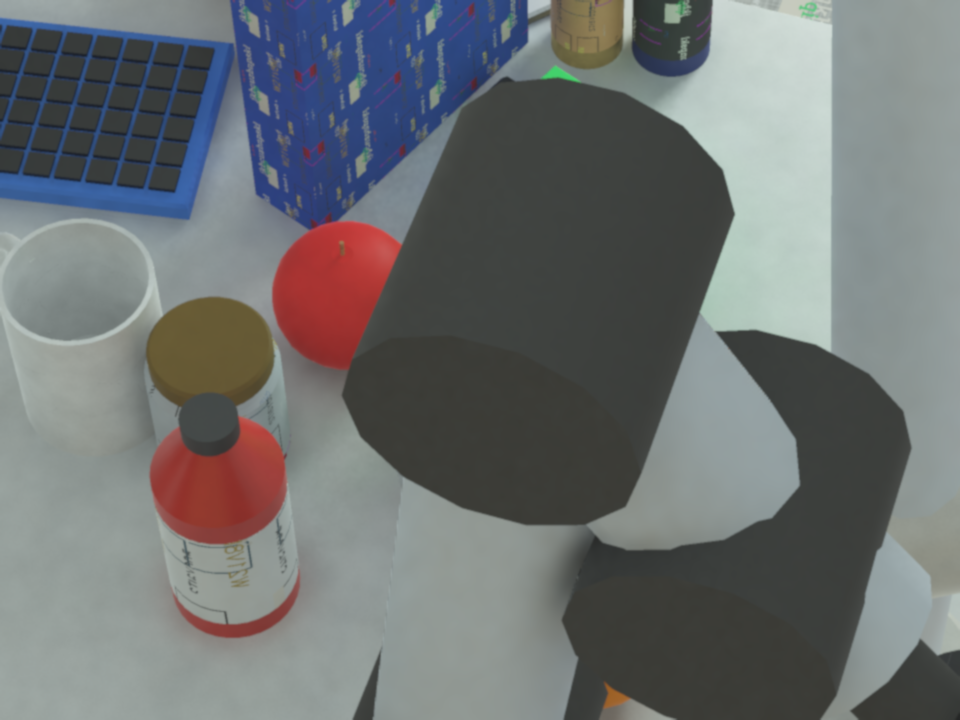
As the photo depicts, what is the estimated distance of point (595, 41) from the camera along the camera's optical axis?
182.9 cm

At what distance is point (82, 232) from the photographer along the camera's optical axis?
5.449 feet

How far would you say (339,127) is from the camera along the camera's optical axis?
172.5cm

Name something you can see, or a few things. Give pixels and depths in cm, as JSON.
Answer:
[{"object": "mug", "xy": [76, 303], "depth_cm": 171.1}]

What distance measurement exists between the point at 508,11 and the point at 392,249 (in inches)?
8.16

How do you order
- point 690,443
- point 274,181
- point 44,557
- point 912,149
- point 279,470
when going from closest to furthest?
point 690,443 → point 912,149 → point 279,470 → point 44,557 → point 274,181

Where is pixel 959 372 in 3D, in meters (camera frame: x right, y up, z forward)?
(0.214, -0.006, 1.354)

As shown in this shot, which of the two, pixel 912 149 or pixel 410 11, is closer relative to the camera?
pixel 912 149

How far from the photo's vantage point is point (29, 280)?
1.67 meters

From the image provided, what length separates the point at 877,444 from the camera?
1.18 meters

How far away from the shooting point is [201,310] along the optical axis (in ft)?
5.35

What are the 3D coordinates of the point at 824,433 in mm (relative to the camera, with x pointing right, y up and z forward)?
(132, -28, 1167)

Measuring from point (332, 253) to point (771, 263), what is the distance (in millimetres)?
265

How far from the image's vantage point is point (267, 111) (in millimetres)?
1716

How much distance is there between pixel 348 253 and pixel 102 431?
0.17 metres

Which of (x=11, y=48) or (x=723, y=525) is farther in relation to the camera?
(x=11, y=48)

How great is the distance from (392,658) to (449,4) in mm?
575

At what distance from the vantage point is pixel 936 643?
4.939 feet
